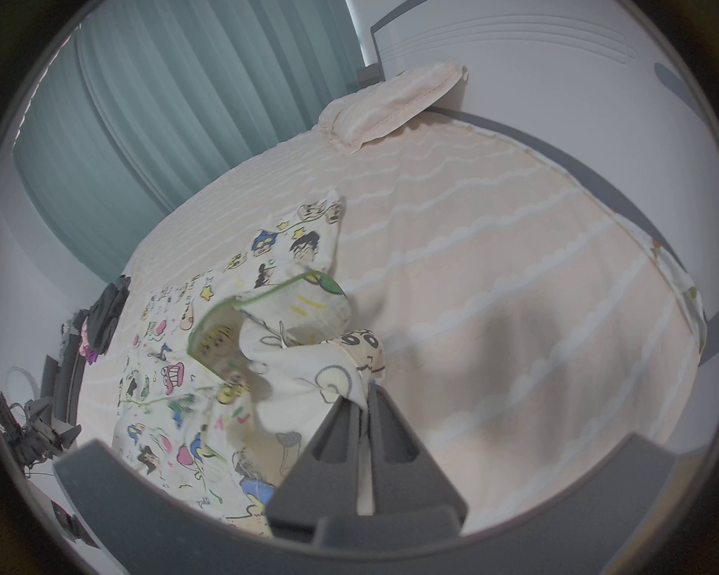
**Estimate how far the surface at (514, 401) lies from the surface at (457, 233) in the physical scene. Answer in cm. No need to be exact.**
17

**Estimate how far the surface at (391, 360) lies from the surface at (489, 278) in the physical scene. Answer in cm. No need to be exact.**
12

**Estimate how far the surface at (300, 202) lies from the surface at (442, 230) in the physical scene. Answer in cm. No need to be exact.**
26

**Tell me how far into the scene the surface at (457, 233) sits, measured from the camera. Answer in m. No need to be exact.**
0.20

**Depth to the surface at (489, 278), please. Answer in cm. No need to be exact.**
16

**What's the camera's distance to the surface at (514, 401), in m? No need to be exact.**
0.11

